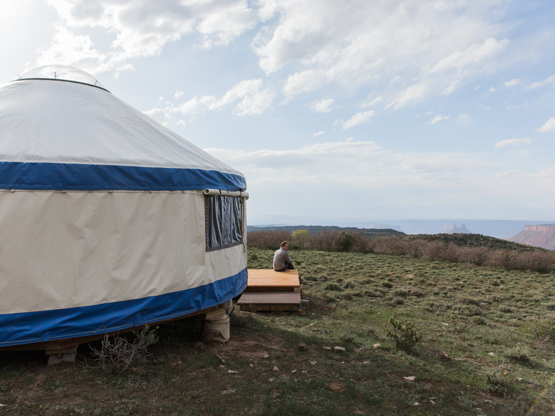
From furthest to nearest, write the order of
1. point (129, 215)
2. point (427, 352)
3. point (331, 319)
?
point (331, 319), point (427, 352), point (129, 215)

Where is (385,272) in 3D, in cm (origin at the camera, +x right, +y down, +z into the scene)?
(391, 235, 1161)

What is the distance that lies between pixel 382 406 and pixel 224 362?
183 centimetres

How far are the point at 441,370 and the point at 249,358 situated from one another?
7.62 feet

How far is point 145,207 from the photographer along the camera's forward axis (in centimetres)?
370

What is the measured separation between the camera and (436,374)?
12.3 ft

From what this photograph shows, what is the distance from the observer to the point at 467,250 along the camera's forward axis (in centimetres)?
1639

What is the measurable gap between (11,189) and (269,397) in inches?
128

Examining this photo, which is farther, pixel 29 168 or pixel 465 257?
pixel 465 257

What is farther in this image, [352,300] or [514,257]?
[514,257]

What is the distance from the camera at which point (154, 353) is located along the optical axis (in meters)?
3.92

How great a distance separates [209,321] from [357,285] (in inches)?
226

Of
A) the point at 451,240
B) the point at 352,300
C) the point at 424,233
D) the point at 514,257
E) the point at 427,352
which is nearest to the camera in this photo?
the point at 427,352

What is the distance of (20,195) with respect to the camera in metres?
3.21

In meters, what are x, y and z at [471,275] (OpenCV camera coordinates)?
(7.33, 2.55, 12.10)

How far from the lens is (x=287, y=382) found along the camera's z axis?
342 cm

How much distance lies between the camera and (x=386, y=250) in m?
18.5

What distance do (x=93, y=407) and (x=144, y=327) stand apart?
1.20 metres

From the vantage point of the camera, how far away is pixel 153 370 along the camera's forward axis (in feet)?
11.5

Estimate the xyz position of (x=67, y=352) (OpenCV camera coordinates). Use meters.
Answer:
(-2.25, 1.55, 3.48)

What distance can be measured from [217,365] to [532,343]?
4.95 metres

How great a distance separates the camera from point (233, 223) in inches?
199
